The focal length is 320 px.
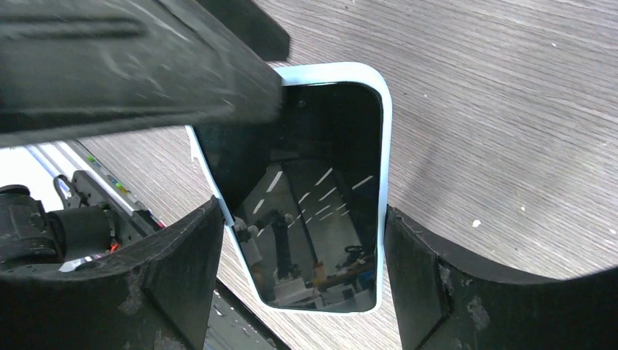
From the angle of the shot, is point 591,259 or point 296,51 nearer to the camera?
point 591,259

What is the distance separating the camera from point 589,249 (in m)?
0.187

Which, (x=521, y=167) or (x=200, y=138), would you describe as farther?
(x=521, y=167)

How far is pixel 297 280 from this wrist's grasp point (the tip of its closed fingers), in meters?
0.037

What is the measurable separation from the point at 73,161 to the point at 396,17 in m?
0.480

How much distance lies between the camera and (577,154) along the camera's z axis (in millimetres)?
188

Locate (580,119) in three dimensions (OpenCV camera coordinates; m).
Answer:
(0.161, -0.034, 0.186)

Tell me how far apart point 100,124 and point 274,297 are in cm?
12.3

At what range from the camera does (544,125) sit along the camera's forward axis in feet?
0.638

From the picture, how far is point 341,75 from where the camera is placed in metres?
0.101

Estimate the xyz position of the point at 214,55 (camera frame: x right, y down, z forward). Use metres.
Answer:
(-0.024, -0.030, 0.078)

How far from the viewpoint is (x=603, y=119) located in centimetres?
18.1

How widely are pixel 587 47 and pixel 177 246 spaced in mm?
241

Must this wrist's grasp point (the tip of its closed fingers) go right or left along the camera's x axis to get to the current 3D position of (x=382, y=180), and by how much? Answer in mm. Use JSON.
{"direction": "right", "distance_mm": 31}

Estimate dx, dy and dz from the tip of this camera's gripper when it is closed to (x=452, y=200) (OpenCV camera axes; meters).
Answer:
(0.103, 0.000, 0.072)

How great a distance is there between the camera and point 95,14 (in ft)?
0.226

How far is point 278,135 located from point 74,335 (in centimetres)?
7.9

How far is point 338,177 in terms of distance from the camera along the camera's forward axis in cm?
12.3

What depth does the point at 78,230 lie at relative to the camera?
356 mm

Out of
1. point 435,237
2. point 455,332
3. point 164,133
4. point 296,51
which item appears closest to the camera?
point 455,332

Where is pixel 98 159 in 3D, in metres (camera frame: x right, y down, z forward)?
(-0.295, -0.023, 0.432)

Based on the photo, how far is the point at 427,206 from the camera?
0.230 meters

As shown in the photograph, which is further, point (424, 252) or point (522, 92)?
point (522, 92)

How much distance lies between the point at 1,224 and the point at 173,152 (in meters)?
0.168

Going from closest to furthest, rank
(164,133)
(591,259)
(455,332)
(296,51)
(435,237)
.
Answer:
1. (455,332)
2. (435,237)
3. (591,259)
4. (296,51)
5. (164,133)

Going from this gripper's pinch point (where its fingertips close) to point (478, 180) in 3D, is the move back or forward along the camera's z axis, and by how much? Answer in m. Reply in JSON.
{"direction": "forward", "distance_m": 0.064}

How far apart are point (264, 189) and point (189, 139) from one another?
0.248 metres
